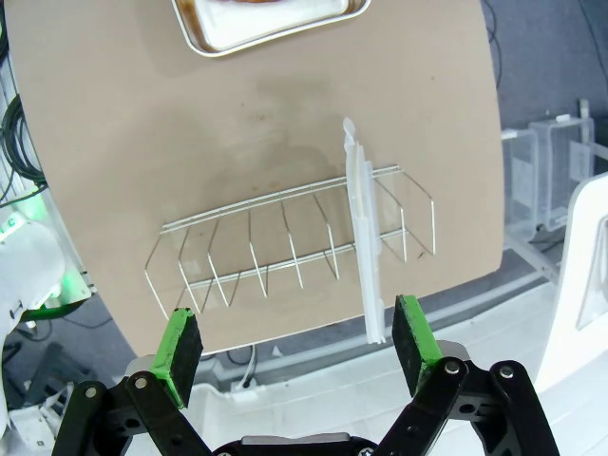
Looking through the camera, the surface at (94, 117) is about 13.8 in away.
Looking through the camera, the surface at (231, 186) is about 15.8 in away.
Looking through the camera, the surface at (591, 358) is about 28.8 in away.
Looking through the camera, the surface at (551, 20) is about 44.4 in away.
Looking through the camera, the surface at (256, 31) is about 13.3 in away.
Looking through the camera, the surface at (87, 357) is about 63.7 in away.
